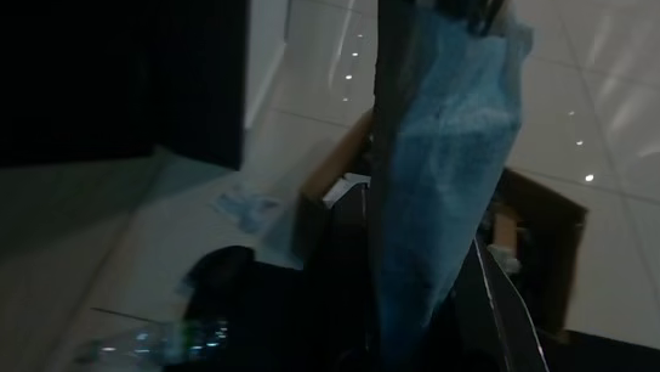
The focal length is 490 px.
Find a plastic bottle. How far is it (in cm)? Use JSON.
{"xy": [187, 341], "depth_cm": 71.2}
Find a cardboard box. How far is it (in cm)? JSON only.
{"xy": [548, 213], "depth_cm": 85.8}
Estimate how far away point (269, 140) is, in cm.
100.5
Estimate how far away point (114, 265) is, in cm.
78.3
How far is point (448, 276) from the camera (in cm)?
6.3
